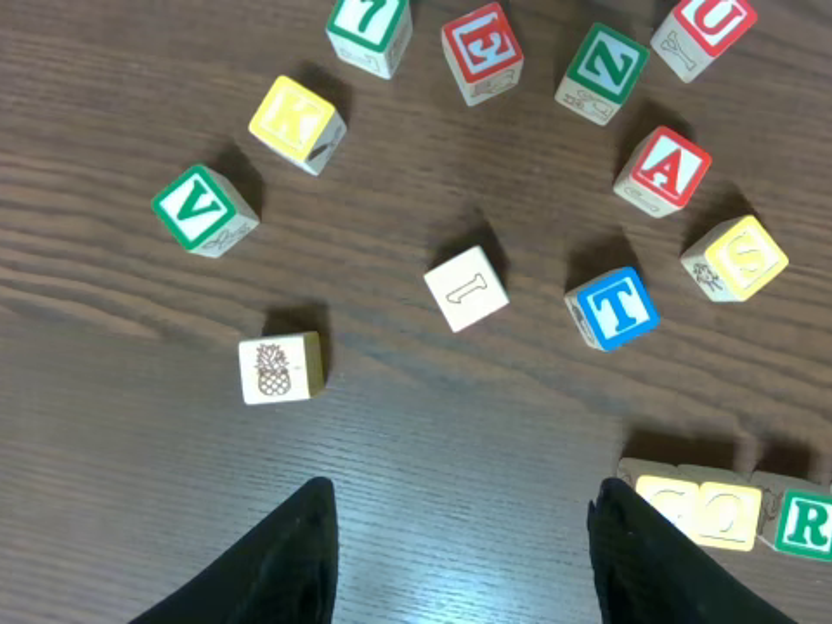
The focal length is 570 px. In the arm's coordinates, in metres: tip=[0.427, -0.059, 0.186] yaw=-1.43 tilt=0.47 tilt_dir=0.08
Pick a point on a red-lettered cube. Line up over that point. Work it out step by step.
Red-lettered cube: pixel (669, 163)
Going straight down, the gripper lands at: (443, 384)
Offset right in the image ≈ 0.102 m
Offset up in the image ≈ 0.106 m
Image right, in the arm's axes = (cos(yaw), sin(yaw)) = (cos(-1.43), sin(-1.43)) = (0.140, -0.990)
Image up, in the arm's axes = (-sin(yaw), cos(yaw)) = (0.990, 0.140)
Move = offset right × image right + offset up × image up = 0.102 × (0.140, -0.990) + 0.106 × (0.990, 0.140) = (0.119, -0.086) m
New position = tip + move = (0.427, -0.059) + (0.119, -0.086) = (0.546, -0.145) m
Length of the move = √(0.119² + (-0.086)²) = 0.147 m
Lined up already (within 0.02 m)? 0.147 ≥ 0.02, so no
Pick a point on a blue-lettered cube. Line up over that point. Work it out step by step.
Blue-lettered cube: pixel (612, 309)
Going straight down, the gripper lands at: (443, 384)
Offset right in the image ≈ 0.076 m
Offset up in the image ≈ 0.039 m
Image right, in the arm's axes = (cos(yaw), sin(yaw)) = (cos(-1.43), sin(-1.43)) = (0.140, -0.990)
Image up, in the arm's axes = (-sin(yaw), cos(yaw)) = (0.990, 0.140)
Move = offset right × image right + offset up × image up = 0.076 × (0.140, -0.990) + 0.039 × (0.990, 0.140) = (0.049, -0.070) m
New position = tip + move = (0.427, -0.059) + (0.049, -0.070) = (0.476, -0.129) m
Length of the move = √(0.049² + (-0.070)²) = 0.085 m
Lined up already (within 0.02 m)? 0.085 ≥ 0.02, so no
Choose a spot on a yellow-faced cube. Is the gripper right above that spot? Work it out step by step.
Yellow-faced cube: pixel (300, 129)
Going straight down, the gripper lands at: (443, 384)
Offset right in the image ≈ -0.067 m
Offset up in the image ≈ 0.119 m
Image right, in the arm's axes = (cos(yaw), sin(yaw)) = (cos(-1.43), sin(-1.43)) = (0.140, -0.990)
Image up, in the arm's axes = (-sin(yaw), cos(yaw)) = (0.990, 0.140)
Move = offset right × image right + offset up × image up = -0.067 × (0.140, -0.990) + 0.119 × (0.990, 0.140) = (0.108, 0.083) m
New position = tip + move = (0.427, -0.059) + (0.108, 0.083) = (0.535, 0.024) m
Length of the move = √(0.108² + 0.083²) = 0.136 m
Lined up (within 0.02 m)? 0.136 ≥ 0.02, so no
